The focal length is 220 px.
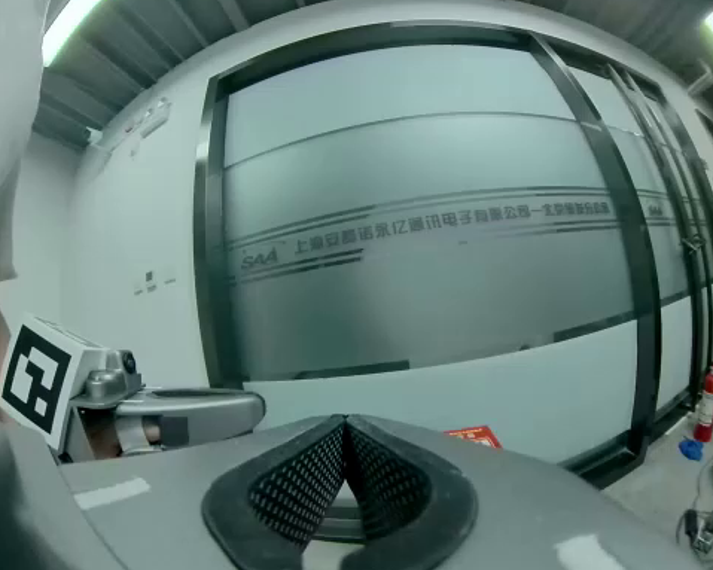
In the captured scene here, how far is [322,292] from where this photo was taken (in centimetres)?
86.4

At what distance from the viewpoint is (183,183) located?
93.5cm

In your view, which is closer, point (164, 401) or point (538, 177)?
point (164, 401)

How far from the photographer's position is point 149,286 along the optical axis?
907 millimetres

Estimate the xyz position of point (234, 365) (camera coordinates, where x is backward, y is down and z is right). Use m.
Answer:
(-0.860, 0.345, -0.532)

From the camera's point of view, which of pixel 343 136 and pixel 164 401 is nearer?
pixel 164 401

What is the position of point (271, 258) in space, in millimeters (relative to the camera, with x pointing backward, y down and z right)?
(-911, -117, -357)

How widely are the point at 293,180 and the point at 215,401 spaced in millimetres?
999

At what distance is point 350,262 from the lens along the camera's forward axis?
0.860m

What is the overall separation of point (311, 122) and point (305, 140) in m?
0.112

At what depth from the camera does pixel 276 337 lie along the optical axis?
87.3 centimetres

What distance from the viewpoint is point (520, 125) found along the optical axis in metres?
0.820

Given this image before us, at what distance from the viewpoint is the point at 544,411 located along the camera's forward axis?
0.677m

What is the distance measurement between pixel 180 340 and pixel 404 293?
100.1cm

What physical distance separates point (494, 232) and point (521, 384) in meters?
0.596

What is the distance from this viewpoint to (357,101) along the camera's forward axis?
94.0 cm

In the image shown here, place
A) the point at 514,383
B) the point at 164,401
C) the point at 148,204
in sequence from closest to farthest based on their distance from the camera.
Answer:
the point at 164,401
the point at 514,383
the point at 148,204

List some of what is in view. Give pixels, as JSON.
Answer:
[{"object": "box", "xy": [475, 435]}]
